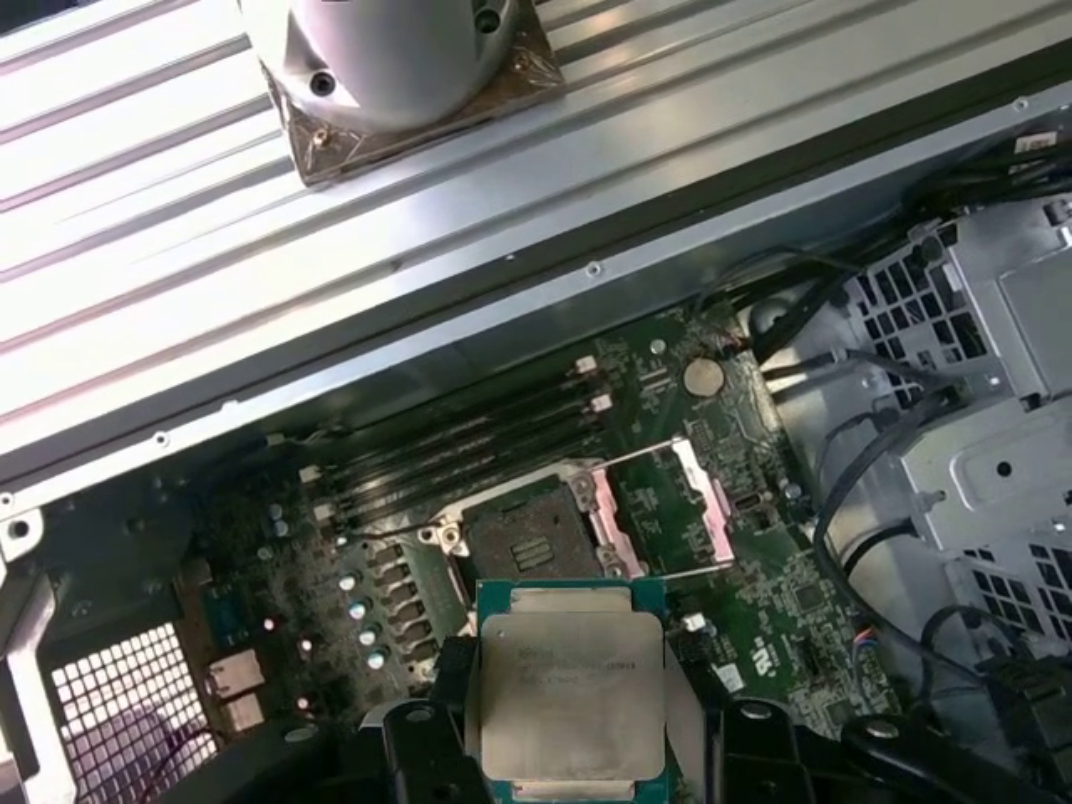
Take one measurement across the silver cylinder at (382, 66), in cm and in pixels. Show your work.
Actual size ≈ 12.3 cm
Endpoints: (265, 66), (498, 66)
Size in the image = 498 - 265 = 233 px
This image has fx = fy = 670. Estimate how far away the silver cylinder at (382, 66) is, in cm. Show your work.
Distance = focal length * actual size / size in the image = 670 * 12.3 / 233 = 35.4 cm
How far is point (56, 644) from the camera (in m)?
0.231
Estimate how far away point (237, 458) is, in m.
0.304
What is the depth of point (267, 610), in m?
0.337
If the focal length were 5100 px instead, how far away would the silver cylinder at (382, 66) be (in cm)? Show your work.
Distance = focal length * actual size / size in the image = 5100 * 12.3 / 233 = 269.2 cm
